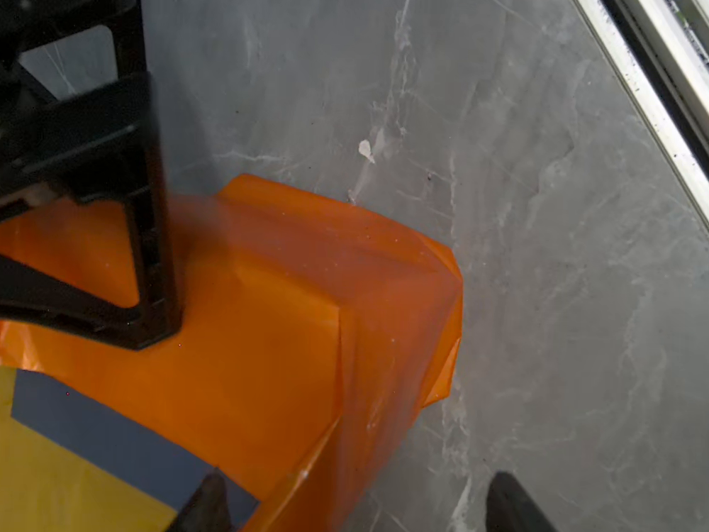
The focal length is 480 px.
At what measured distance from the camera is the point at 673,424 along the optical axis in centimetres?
21.3

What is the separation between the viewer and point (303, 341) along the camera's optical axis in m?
0.13

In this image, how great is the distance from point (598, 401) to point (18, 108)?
0.24 meters

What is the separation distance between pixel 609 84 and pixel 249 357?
0.20 meters

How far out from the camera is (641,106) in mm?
210

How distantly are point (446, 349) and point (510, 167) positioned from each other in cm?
8.9

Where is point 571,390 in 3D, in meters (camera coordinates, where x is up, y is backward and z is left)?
(-0.054, -0.228, -0.102)

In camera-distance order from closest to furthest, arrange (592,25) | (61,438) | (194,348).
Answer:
1. (194,348)
2. (61,438)
3. (592,25)

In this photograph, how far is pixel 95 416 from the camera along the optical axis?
0.16 m

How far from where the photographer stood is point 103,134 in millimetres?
82

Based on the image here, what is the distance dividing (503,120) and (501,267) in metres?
0.07

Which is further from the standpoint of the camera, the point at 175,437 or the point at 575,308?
the point at 575,308

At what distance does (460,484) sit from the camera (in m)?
0.25

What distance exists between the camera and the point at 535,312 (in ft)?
0.76

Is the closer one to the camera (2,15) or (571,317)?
(2,15)

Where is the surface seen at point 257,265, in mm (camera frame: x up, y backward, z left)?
(0, -140, 28)

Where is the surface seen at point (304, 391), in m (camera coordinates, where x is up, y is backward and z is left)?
(-0.030, -0.126, 0.013)

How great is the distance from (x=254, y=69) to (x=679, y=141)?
0.23 metres

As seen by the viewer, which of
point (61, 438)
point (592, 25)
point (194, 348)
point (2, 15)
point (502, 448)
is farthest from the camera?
point (502, 448)

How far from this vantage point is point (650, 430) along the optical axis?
217 mm

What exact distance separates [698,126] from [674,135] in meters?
0.01

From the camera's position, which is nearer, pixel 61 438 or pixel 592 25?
pixel 61 438

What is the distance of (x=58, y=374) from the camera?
0.16m
